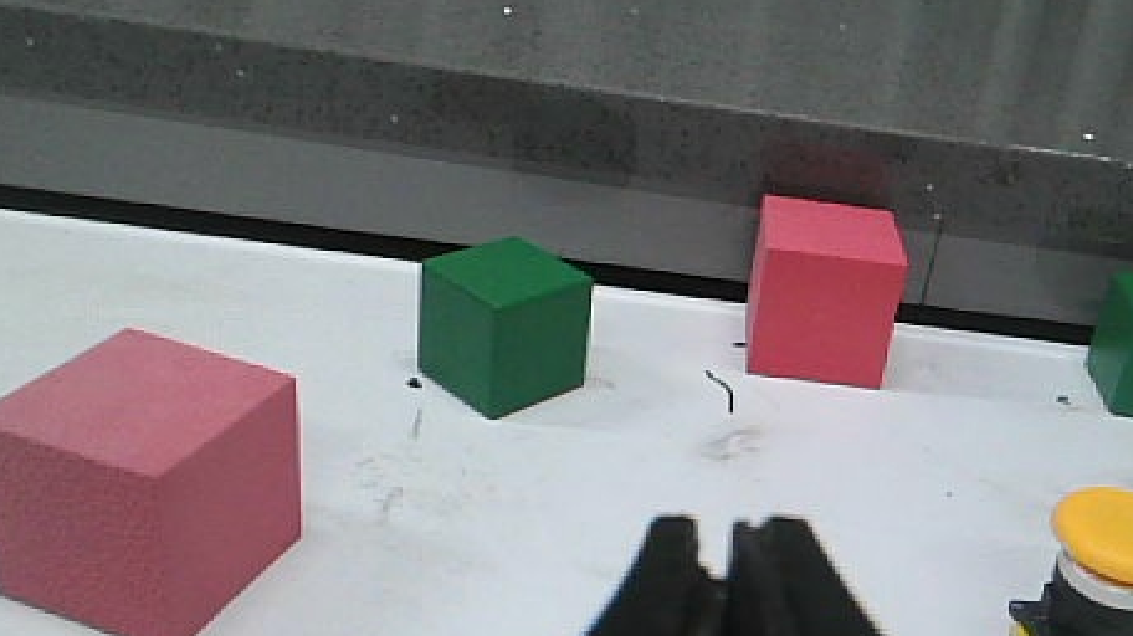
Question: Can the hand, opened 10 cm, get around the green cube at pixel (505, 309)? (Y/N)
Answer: Y

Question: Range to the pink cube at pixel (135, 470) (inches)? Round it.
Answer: 12 in

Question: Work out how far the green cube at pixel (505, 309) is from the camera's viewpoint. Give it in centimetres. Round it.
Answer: 44 cm

